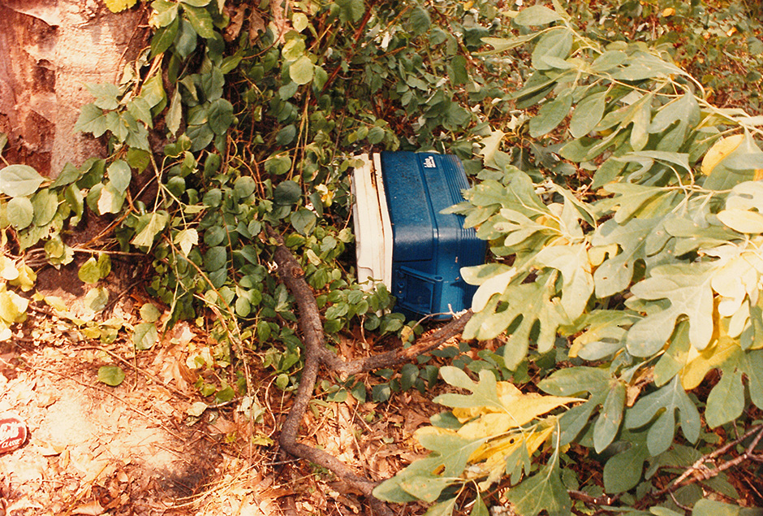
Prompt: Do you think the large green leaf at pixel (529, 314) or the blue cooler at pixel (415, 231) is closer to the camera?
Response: The large green leaf

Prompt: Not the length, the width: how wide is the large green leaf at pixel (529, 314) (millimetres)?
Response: 87mm

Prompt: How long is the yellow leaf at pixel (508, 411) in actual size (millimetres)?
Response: 156mm

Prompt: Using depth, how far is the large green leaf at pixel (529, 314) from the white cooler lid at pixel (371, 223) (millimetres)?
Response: 616mm

